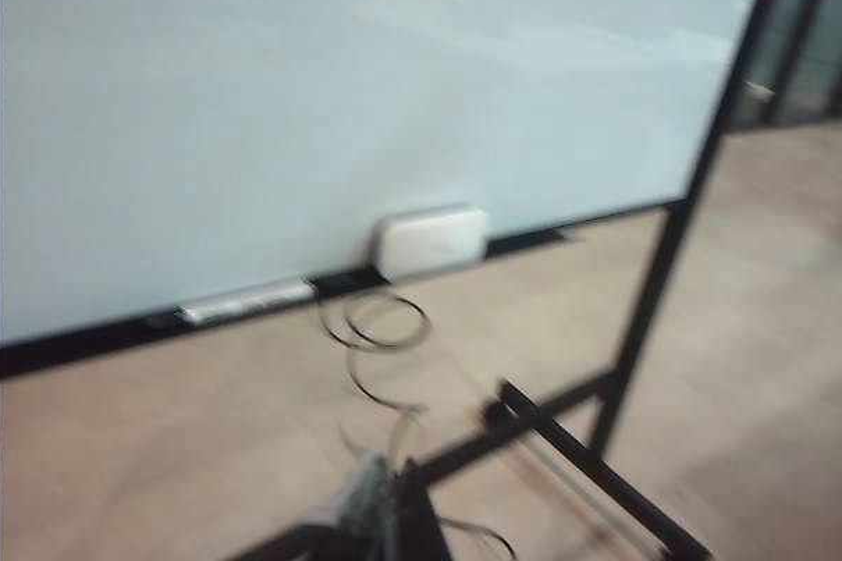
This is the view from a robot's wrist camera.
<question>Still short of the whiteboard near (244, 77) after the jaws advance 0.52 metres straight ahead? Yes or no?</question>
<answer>no</answer>
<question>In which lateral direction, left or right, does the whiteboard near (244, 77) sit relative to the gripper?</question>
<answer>left</answer>
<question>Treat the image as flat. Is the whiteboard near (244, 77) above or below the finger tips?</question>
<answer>above</answer>
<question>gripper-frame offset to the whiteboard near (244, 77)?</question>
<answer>left: 0.147 metres, down: 0.048 metres, forward: 0.393 metres</answer>
